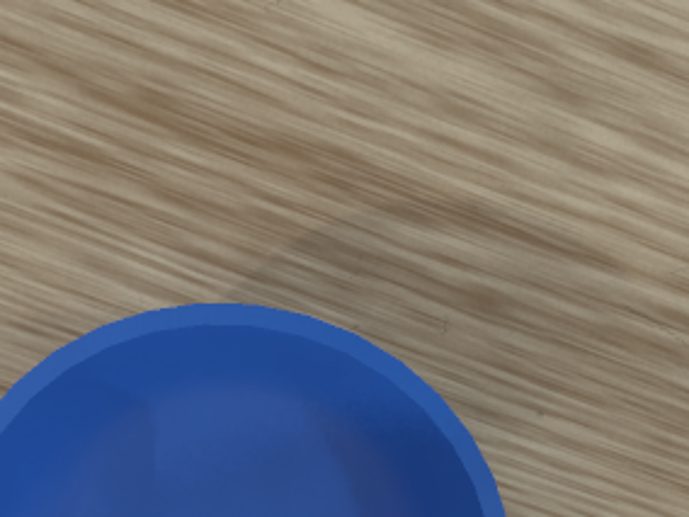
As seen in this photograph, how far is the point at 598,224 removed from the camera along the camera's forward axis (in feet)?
0.565

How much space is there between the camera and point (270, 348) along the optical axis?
161 mm

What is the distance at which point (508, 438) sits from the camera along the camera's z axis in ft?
0.582

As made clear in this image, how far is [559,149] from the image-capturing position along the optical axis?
171 mm

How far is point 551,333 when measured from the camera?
6.89 inches
